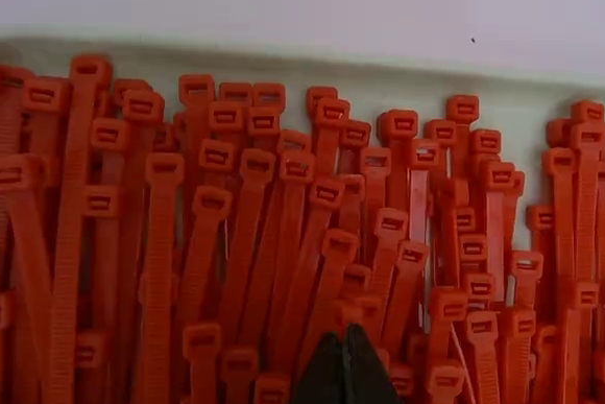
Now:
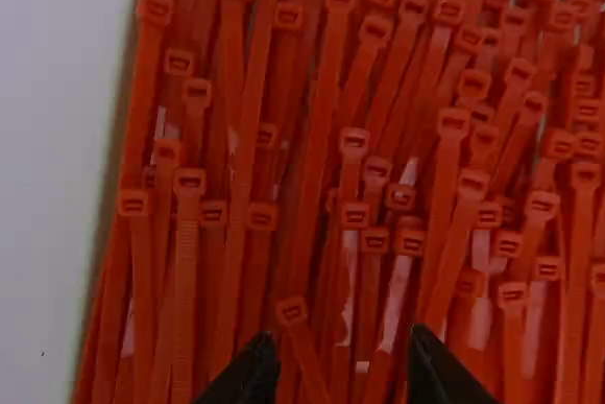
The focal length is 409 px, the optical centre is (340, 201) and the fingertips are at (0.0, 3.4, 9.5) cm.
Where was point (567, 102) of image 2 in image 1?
[450, 244]
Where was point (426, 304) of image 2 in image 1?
out of view
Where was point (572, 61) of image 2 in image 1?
[448, 196]
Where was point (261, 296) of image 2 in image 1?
out of view
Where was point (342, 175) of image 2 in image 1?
[193, 385]
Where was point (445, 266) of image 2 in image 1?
out of view
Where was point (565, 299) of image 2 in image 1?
out of view
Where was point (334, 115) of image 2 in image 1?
[174, 311]
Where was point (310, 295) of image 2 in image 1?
out of view
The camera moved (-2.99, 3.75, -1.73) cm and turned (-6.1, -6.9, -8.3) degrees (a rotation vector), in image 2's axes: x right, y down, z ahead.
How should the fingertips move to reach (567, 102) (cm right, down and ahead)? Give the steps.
Same point in image 1: (450, 244)
Lens distortion: small
Corrected for the turn = (450, 244) rotated by (6.1, 6.9, 8.3) degrees = (499, 221)
Parallax in y = 221 − 102 = 119 px
Pixels from centre = 221 − 201 = 20 px
Depth = (focal length × move down − pixels from centre × move ahead) ÷ parallax = (409 × 3.75 − 20 × (-1.73)) ÷ 119 = (1533.75 − (-34.6)) ÷ 119 = 1568.35 ÷ 119 = 13.2 cm
Right of the camera = (x − centre x) × depth ÷ focal length = (567 − 340) × 13.2 ÷ 409 = 7.3 cm
Down from the camera = (y − centre y) × depth ÷ focal length = (102 − 201) × 13.2 ÷ 409 = -3.2 cm
Offset = (right, down, depth) − fingertips = (7.3, -3.2, 13.2) − (0.0, 3.4, 9.5) = (7.3, -6.6, 3.7) cm
If I closed now, would that point be between the fingertips? no
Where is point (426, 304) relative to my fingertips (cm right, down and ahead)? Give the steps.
Same point in image 1: out of view, so can't triangulate
Depth by eye ≈ 12.2 cm
Right of the camera = (x − centre x) × depth ÷ focal length = (426 − 340) × 12.2 ÷ 409 = 2.6 cm
Down from the camera = (y − centre y) × depth ÷ focal length = (304 − 201) × 12.2 ÷ 409 = 3.1 cm
Offset = (right, down, depth) − fingertips = (2.6, 3.1, 12.2) − (0.0, 3.4, 9.5) = (2.6, -0.3, 2.7) cm
If I closed now, would that point be between the fingertips? no
